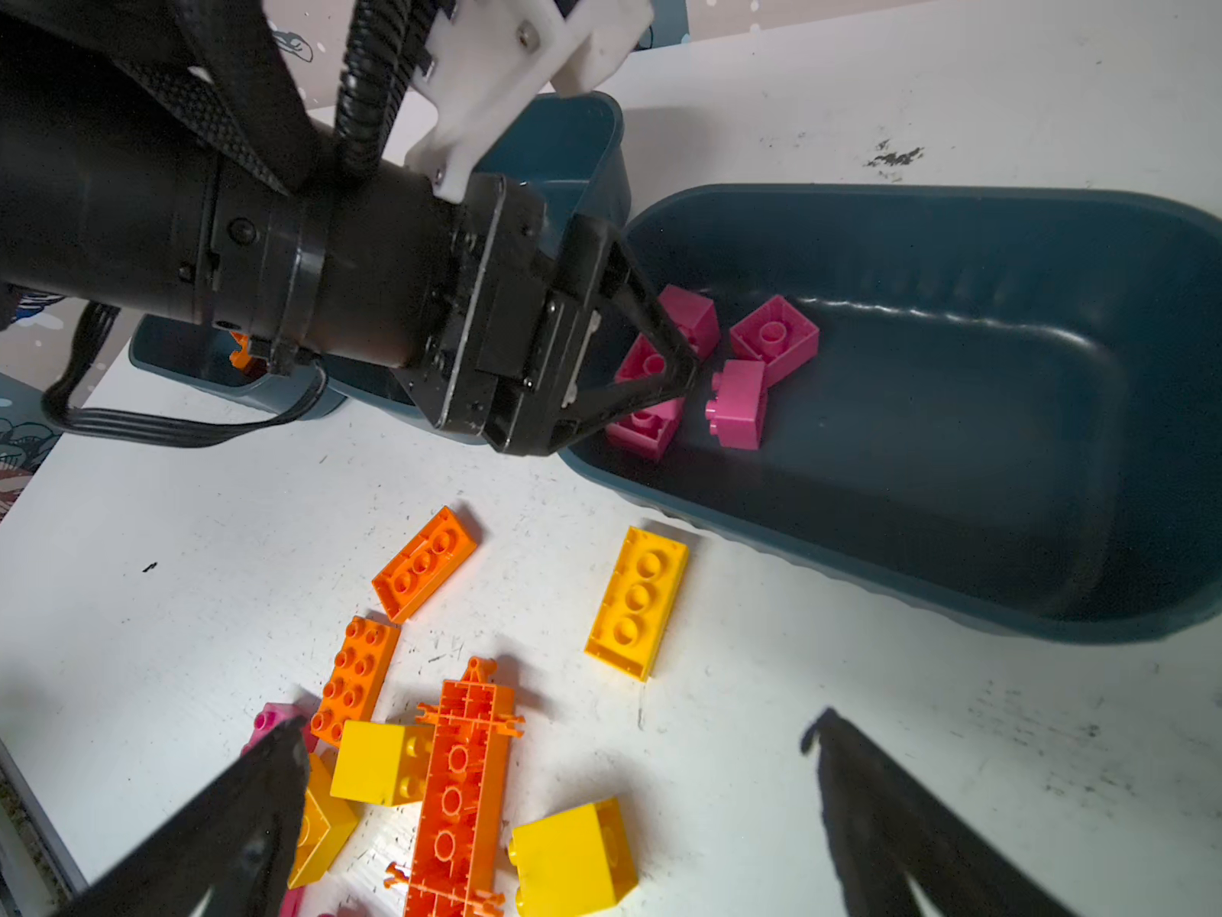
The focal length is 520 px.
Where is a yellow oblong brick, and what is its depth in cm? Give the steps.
Position in the image: (635, 601)
Edges: (605, 593), (671, 616)
Apparent span = sqrt((671 - 605)^2 + (616 - 593)^2) = 70 px
Real span ≈ 3.4 cm
Distance from the camera = focal length * real span / apparent span = 520 * 3.4 / 70 = 25.3 cm
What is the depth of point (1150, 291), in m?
0.20
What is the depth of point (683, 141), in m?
0.39
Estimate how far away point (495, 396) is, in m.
0.15
